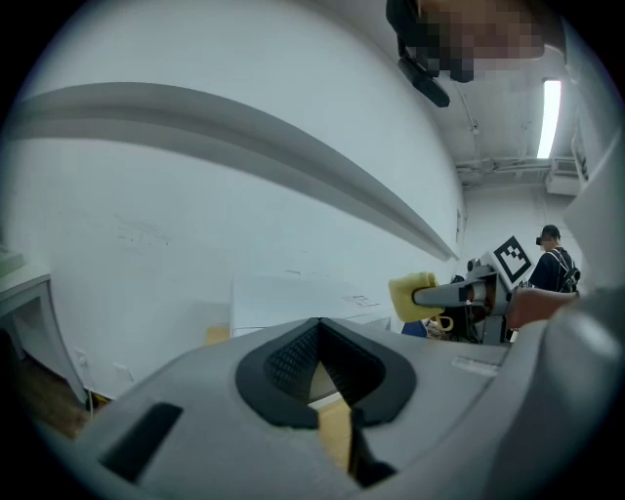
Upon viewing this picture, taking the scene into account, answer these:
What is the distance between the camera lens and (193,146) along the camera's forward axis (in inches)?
15.26

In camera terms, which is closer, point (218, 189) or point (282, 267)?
point (218, 189)

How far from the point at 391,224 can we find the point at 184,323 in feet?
4.52

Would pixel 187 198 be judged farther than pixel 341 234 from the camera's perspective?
No

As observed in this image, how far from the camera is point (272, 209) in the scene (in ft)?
1.94

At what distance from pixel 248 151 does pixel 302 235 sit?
431mm

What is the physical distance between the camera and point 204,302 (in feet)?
1.51

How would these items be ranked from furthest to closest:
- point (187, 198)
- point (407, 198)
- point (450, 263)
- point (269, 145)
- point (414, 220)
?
point (450, 263), point (414, 220), point (407, 198), point (269, 145), point (187, 198)

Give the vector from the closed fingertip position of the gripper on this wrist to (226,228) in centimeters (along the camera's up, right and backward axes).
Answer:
(13.5, -33.4, -38.6)

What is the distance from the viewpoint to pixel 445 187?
1.51 metres

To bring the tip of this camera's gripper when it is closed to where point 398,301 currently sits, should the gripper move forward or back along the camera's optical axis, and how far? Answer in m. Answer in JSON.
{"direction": "forward", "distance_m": 0.101}

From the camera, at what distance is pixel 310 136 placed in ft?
1.57

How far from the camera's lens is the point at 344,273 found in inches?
33.30

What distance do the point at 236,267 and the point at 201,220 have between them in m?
0.22

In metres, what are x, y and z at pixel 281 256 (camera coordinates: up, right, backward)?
(-0.028, -0.139, -0.629)

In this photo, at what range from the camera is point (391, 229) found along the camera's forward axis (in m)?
1.08

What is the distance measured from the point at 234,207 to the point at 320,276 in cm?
51.4

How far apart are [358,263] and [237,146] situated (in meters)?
0.88

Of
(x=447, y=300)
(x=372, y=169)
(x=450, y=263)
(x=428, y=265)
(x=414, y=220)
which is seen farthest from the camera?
(x=450, y=263)

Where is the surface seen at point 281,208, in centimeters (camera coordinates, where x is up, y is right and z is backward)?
(17.9, -13.8, -61.2)

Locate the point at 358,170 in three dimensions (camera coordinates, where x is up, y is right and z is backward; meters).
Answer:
(0.392, 0.221, -0.655)

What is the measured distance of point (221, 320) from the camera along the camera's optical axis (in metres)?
0.49

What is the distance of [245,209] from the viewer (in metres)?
0.53

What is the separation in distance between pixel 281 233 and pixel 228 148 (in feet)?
1.36

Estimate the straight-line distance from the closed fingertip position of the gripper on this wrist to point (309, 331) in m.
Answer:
0.02

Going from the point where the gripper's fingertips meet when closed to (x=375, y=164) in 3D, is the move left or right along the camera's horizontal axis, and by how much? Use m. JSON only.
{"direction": "right", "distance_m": 0.326}

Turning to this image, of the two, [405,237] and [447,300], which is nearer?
[447,300]
